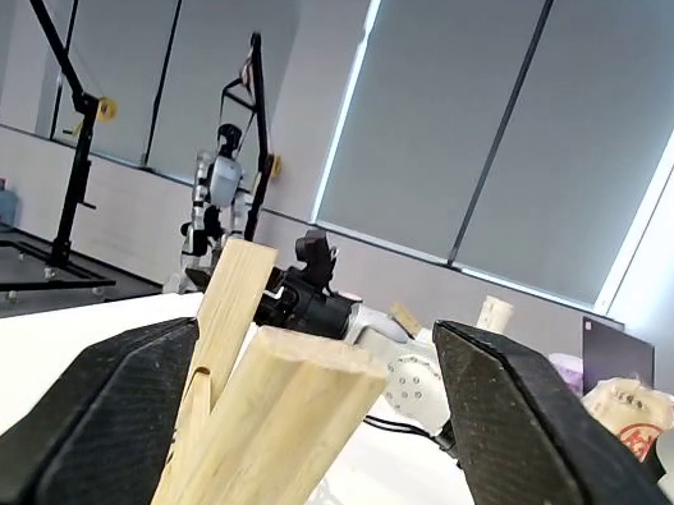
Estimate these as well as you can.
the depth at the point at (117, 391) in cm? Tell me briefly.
The point at (117, 391) sits about 6.0 centimetres away.
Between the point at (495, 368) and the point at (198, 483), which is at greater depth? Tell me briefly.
The point at (198, 483) is the more distant one.
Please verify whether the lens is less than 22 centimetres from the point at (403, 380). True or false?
false
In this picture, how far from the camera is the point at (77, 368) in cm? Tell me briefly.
Depth: 6.2 centimetres.
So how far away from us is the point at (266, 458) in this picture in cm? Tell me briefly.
That's 13.4 centimetres.
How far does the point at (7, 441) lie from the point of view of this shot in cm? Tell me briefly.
Depth: 4.7 centimetres.
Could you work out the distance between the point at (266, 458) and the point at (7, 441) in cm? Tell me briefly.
Around 10.2 centimetres.
